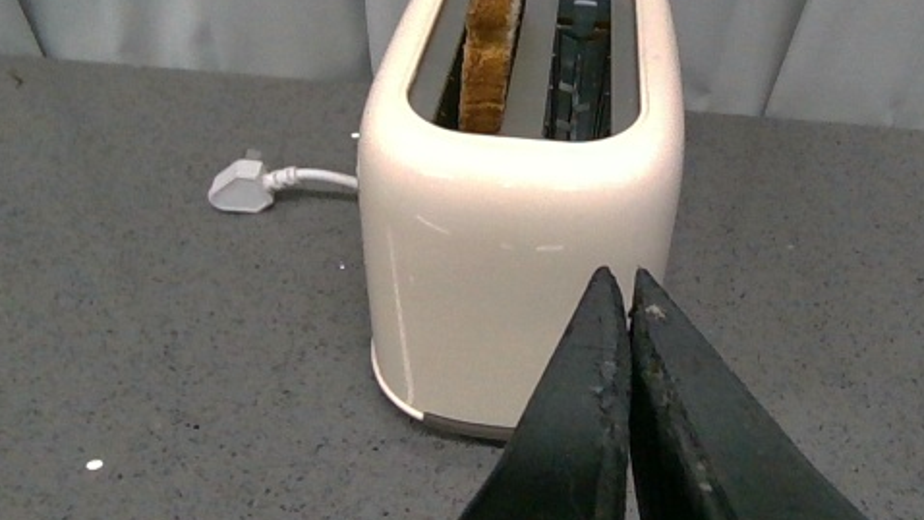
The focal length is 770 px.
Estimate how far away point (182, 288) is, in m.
0.424
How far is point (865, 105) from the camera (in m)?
0.586
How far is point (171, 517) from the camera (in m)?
0.321
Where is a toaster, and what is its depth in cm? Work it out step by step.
Pixel: (488, 231)
Edge pixels: (360, 185), (679, 185)
Apparent span = 679 - 360 = 319 px
Real span: about 11.8 cm
Distance from the camera = focal length * real span / apparent span = 770 * 11.8 / 319 = 28.5 cm
